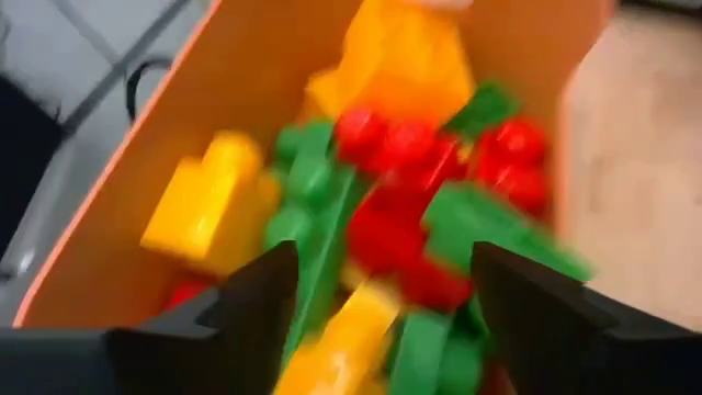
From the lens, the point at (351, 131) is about 0.184 meters away.
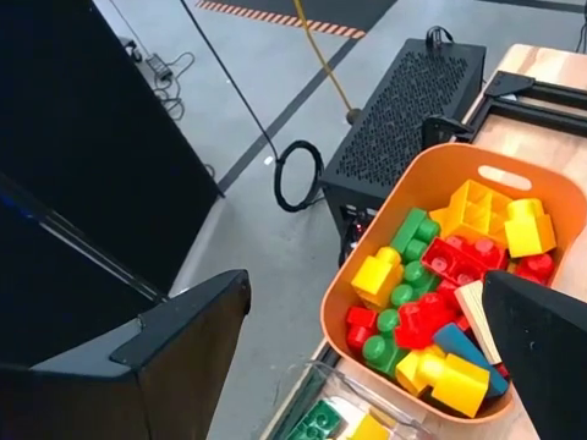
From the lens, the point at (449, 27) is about 2.062 meters away.
